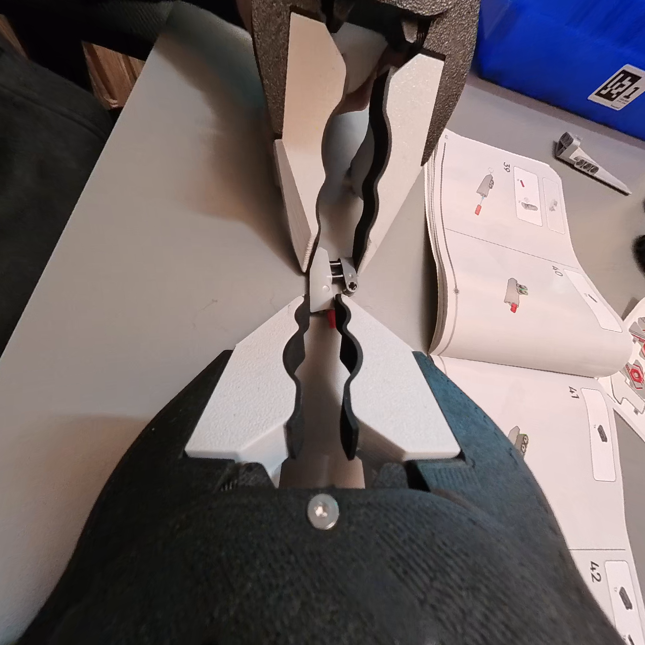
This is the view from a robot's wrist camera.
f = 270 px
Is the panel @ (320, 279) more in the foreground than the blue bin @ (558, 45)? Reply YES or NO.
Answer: YES
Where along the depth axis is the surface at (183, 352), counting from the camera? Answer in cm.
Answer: around 13.4 cm
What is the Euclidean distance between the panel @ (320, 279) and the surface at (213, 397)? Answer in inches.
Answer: around 3.8 in
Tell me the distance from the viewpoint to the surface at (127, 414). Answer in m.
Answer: around 0.121 m
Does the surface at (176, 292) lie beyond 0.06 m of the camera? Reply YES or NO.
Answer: YES
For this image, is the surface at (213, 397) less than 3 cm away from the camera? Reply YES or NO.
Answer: NO
